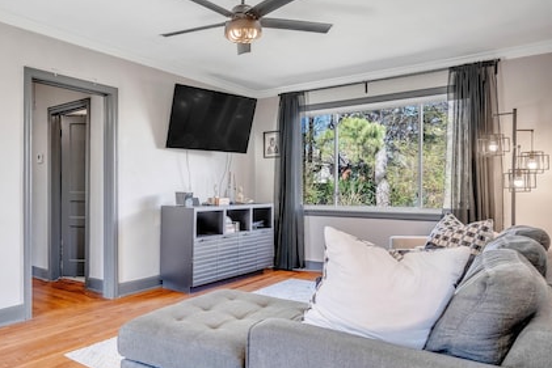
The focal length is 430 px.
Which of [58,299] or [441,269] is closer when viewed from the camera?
[441,269]

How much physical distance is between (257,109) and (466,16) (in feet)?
10.5

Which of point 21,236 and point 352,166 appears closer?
point 21,236

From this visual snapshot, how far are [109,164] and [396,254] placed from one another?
9.94 ft

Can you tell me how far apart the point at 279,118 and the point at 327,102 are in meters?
0.67

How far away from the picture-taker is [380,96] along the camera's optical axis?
17.3 ft

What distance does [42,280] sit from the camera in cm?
483

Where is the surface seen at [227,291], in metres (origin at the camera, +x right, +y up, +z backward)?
(-0.29, -0.61, -2.53)

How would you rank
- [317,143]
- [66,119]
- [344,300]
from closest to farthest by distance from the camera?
1. [344,300]
2. [66,119]
3. [317,143]

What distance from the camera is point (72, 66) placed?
12.1 feet

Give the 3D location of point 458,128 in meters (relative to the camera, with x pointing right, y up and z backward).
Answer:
(1.84, 0.58, -4.67)

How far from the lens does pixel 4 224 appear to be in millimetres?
3217

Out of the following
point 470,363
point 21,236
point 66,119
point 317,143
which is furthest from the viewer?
point 317,143

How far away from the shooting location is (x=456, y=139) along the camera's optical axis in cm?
470

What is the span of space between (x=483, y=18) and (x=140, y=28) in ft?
9.28

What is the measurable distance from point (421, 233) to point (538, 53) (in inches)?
82.8

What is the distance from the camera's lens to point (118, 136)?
13.7ft

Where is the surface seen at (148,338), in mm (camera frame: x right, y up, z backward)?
(-547, -657, -1844)

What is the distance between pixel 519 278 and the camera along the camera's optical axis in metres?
1.37

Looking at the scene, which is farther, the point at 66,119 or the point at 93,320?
the point at 66,119

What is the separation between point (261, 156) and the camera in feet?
20.3

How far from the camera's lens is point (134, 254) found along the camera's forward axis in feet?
14.3

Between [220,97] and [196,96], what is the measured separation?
0.39 meters
